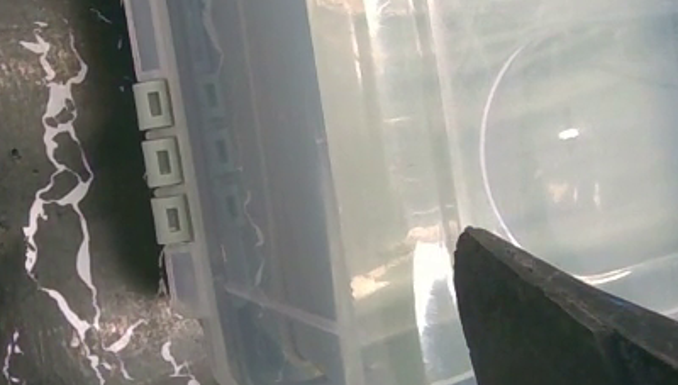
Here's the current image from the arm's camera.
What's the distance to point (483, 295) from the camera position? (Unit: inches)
5.4 inches
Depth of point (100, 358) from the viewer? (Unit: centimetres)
34.4 centimetres
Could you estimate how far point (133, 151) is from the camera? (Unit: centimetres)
34.7 centimetres
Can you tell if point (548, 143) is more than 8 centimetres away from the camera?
yep
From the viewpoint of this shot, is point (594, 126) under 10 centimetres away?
nope
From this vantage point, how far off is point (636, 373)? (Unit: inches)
3.4 inches
